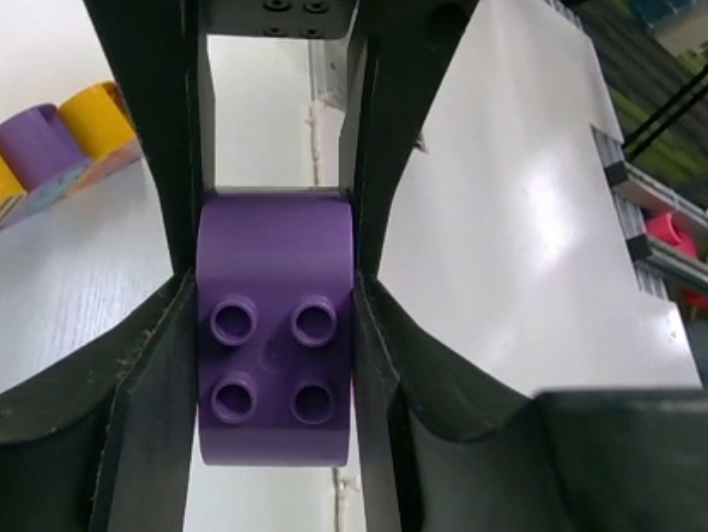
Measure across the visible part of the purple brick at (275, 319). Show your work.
Physical size ≈ 5.7 cm
Edge pixels: (275, 194), (275, 464)
Apparent size = 464 − 194 = 270 px
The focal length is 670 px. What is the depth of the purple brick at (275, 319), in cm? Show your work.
Depth = focal length × physical size / apparent size = 670 × 5.7 / 270 = 14.1 cm
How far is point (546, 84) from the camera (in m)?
0.863
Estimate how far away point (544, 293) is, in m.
0.640
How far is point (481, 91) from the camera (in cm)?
73.0
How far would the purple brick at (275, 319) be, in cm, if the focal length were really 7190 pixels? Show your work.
Depth = focal length × physical size / apparent size = 7190 × 5.7 / 270 = 151.8 cm
